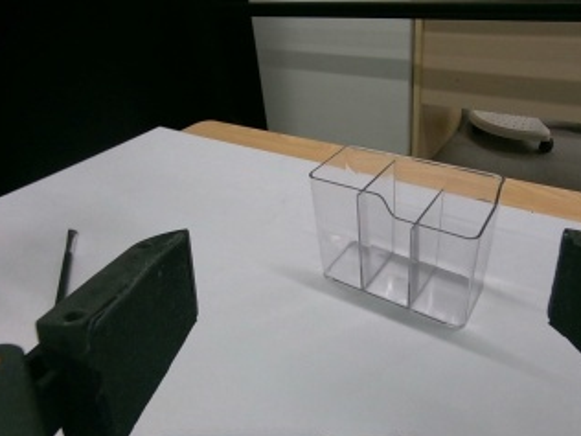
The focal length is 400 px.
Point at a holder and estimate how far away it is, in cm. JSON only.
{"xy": [427, 238], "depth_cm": 26.5}
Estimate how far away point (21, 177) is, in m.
1.23
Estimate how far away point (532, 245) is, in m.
0.36
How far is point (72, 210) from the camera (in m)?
0.48
